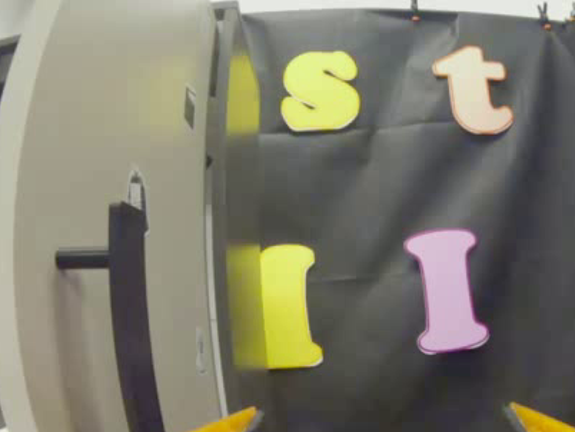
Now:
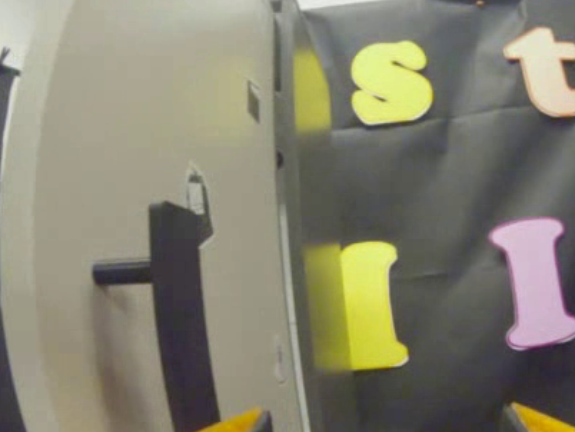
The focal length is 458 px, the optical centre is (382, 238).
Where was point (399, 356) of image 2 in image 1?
[314, 357]
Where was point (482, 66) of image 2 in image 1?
[410, 80]
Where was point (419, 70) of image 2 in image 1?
[349, 81]
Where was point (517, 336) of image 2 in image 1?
[427, 341]
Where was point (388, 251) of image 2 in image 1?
[306, 254]
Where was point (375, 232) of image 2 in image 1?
[293, 236]
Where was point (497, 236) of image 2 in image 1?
[411, 245]
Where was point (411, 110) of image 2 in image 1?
[337, 119]
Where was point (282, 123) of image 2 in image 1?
[214, 128]
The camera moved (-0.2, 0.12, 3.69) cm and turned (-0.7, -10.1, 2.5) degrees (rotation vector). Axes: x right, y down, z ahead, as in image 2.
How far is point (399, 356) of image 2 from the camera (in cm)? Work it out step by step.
In image 1: (314, 357)
Lens distortion: too large to triangulate
Estimated depth ≈ 94.1 cm
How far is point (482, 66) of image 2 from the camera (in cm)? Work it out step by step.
In image 1: (410, 80)
Lens distortion: too large to triangulate
Estimated depth ≈ 100.2 cm
